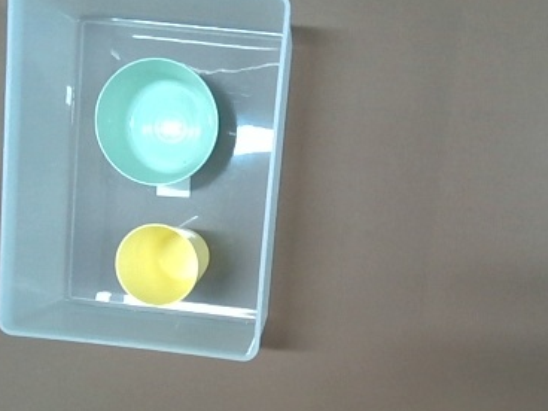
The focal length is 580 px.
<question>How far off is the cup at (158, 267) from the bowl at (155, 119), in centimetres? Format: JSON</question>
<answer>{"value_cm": 15.3}</answer>
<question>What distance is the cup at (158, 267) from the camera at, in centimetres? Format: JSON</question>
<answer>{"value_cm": 58.8}</answer>
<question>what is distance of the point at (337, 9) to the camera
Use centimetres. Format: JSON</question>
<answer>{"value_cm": 59.1}</answer>
